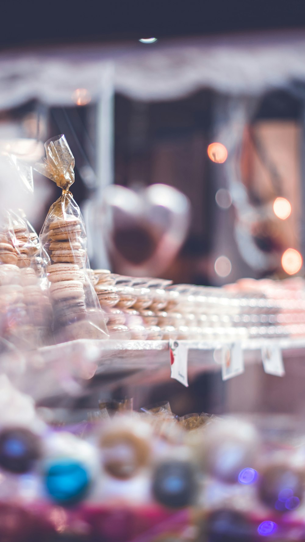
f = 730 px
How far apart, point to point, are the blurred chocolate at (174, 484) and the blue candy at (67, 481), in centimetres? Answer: 9.9
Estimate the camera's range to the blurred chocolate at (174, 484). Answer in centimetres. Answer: 66.4
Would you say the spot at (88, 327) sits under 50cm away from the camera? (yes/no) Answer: no
